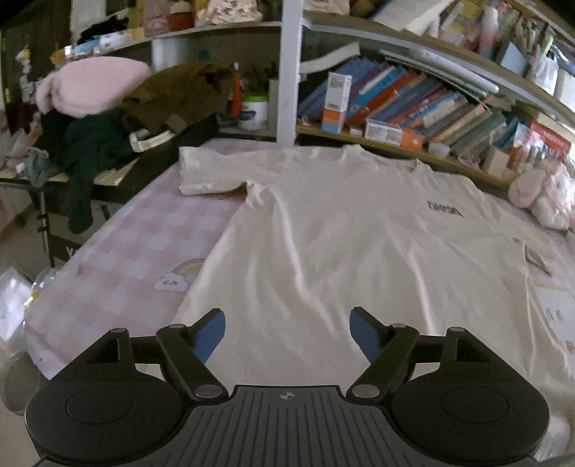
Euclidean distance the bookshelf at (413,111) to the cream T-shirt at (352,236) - 0.453 meters.
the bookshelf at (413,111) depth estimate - 0.562 meters.
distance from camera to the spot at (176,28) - 0.501 meters.
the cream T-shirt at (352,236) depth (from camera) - 0.353 meters.
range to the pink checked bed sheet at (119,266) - 0.290 meters.
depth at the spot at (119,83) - 0.472 meters.
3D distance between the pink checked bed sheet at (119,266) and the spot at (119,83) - 0.506 meters.
